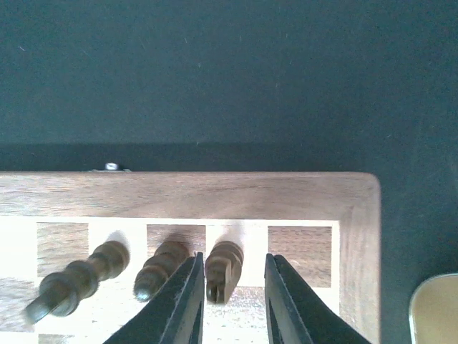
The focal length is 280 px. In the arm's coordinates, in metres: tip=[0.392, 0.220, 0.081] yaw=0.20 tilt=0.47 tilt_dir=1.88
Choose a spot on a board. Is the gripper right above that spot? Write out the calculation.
Board: pixel (315, 218)
Where the gripper would land: (236, 254)
Offset right in the picture ≈ 0.037 m
Offset up in the picture ≈ 0.011 m
Picture right, in the arm's axes = (cos(yaw), sin(yaw)) = (cos(0.20), sin(0.20)) = (0.980, 0.199)
Picture up, in the arm's axes = (-sin(yaw), cos(yaw)) = (-0.199, 0.980)
Move = offset right × picture right + offset up × picture up = 0.037 × (0.980, 0.199) + 0.011 × (-0.199, 0.980) = (0.034, 0.018) m
New position = tip + move = (0.392, 0.220) + (0.034, 0.018) = (0.426, 0.238) m
Length of the move = √(0.034² + 0.018²) = 0.038 m
Lined up (within 0.02 m)? 0.038 ≥ 0.02, so no
